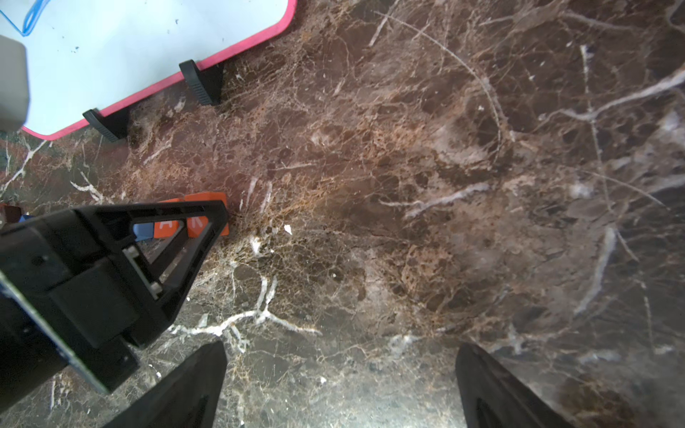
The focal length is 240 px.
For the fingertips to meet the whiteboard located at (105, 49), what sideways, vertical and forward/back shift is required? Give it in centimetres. left 19.7, then up 11.7, then forward 17.5
